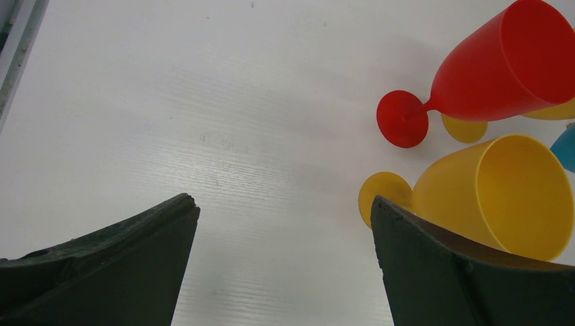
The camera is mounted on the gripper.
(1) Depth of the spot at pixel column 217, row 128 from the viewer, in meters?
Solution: 0.313
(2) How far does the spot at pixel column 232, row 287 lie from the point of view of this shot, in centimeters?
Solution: 29.4
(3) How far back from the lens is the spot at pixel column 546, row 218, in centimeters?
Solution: 20.8
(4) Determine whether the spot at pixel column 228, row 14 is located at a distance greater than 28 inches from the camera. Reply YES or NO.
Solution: NO
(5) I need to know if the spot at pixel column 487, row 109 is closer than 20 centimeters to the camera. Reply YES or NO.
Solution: NO
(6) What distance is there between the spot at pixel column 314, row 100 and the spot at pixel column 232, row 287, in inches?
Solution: 8.8
